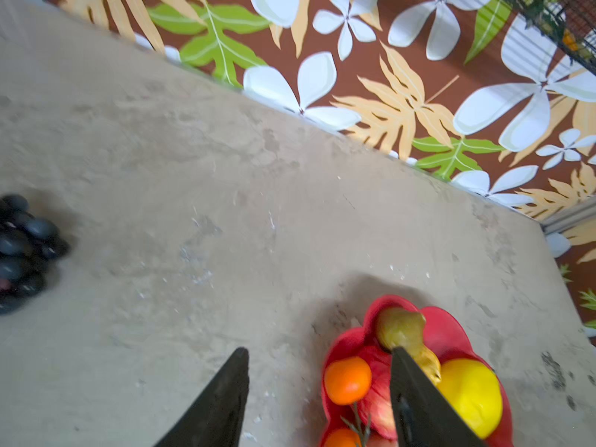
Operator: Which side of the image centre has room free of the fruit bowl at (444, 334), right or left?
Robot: left
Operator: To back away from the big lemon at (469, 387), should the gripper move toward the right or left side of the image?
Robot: left
